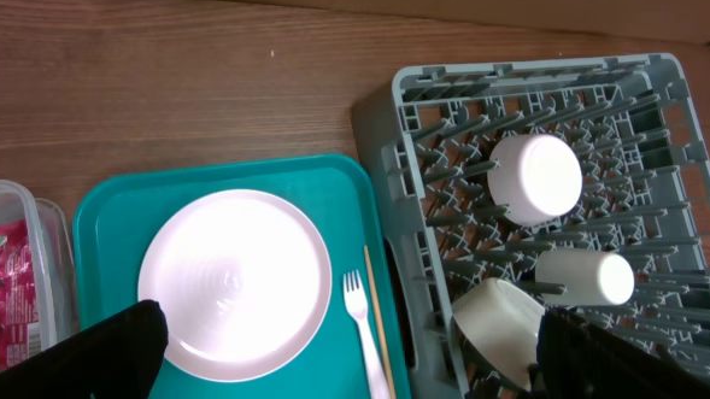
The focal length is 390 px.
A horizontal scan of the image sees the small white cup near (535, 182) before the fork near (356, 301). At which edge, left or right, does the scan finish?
left
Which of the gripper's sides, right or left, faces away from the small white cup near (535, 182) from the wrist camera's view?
left
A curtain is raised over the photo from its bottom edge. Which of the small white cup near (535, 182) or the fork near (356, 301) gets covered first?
the fork
